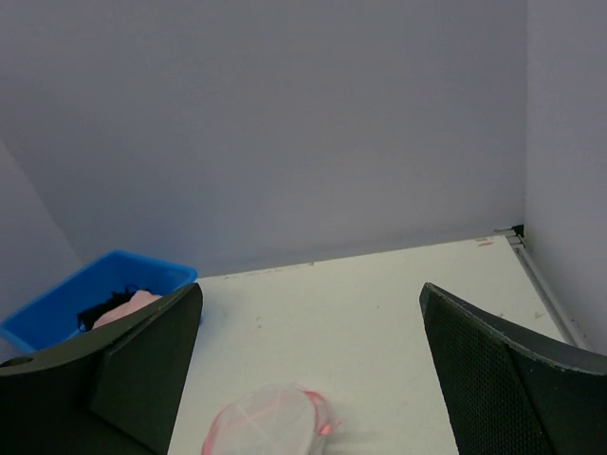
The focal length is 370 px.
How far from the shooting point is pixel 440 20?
0.65 metres

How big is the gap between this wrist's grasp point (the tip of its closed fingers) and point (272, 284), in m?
0.76

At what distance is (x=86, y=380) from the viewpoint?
0.07 m

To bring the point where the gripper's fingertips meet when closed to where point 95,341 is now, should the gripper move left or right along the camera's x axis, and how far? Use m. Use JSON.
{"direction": "left", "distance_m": 0.048}

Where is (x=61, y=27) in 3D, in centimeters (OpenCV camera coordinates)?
(-50.6, -41.8, 74.6)

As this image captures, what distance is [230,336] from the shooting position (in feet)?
2.54

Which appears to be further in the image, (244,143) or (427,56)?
(244,143)

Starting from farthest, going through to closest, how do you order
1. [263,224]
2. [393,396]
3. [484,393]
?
[263,224] > [393,396] > [484,393]

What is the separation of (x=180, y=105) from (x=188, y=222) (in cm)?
29.7

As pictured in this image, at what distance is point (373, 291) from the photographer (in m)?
0.78

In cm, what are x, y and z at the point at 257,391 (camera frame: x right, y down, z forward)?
(-8.4, 24.6, 58.1)

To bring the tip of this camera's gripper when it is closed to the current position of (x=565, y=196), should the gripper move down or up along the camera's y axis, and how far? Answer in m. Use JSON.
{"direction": "up", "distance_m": 0.078}

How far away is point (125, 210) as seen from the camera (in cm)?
97.2

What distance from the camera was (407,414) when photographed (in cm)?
53.2

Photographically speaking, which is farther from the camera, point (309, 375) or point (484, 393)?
point (309, 375)

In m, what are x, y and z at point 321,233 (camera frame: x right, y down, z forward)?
(0.027, 0.000, 0.922)

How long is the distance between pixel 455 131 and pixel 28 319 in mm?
1035

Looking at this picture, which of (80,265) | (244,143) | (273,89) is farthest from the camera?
(80,265)

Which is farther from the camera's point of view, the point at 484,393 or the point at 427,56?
the point at 427,56

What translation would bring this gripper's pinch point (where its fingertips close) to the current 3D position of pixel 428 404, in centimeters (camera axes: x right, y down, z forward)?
(17.1, 23.0, 38.8)

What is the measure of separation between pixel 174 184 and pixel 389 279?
555 millimetres

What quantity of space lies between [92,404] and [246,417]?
522mm

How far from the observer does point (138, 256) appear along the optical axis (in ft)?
3.03

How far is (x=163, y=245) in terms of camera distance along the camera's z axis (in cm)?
101.6

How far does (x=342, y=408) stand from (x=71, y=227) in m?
0.90

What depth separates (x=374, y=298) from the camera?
2.493ft

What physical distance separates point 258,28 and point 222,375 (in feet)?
2.14
